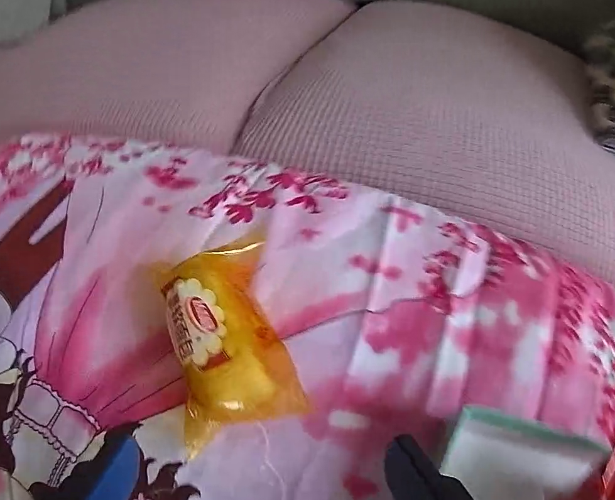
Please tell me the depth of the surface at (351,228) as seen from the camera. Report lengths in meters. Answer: approx. 0.254 meters
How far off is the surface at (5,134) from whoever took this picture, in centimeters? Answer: approx. 40.5 centimeters
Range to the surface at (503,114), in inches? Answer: approx. 13.2 inches
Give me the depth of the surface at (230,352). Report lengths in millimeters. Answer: approx. 160 millimeters
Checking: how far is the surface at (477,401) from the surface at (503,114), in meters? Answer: approx. 0.284 meters
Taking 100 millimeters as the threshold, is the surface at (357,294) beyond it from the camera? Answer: yes
